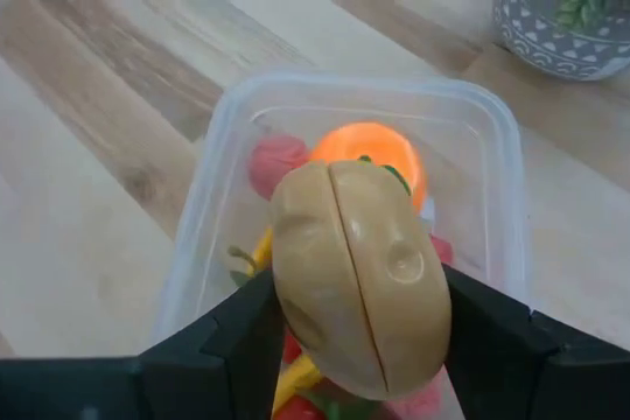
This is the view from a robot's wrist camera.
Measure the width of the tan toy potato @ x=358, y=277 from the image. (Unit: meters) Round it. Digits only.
0.03
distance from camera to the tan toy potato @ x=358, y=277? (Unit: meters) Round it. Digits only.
0.07
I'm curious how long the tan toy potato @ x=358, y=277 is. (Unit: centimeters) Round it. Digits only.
5
